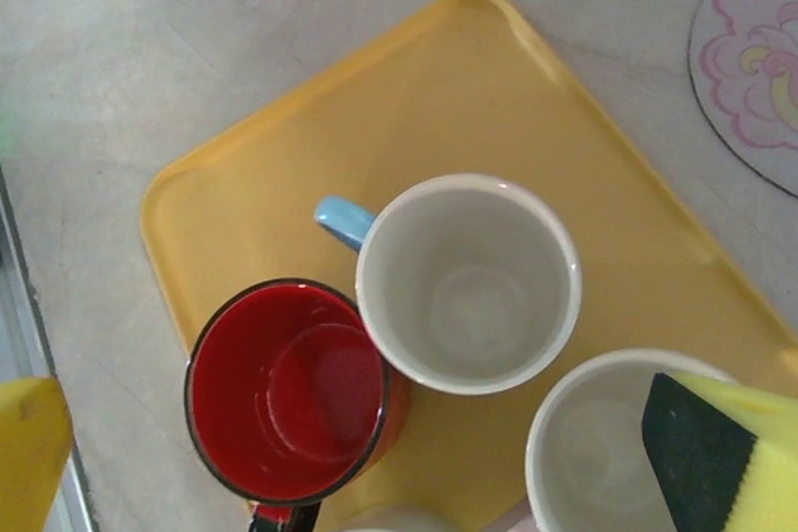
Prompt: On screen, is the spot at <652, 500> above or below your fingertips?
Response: below

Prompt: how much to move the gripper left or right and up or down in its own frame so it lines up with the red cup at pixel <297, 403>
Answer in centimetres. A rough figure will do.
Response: left: 3 / down: 17

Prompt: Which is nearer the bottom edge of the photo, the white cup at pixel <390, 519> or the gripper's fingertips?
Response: the white cup at pixel <390, 519>

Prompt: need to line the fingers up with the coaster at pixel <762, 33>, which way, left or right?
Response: right

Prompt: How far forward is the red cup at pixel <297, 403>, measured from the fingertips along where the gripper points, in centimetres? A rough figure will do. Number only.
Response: 16

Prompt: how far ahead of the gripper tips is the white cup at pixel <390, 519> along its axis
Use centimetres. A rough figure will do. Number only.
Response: 9

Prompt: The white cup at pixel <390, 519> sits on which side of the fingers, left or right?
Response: right

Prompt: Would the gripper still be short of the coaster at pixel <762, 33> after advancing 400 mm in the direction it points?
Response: nope

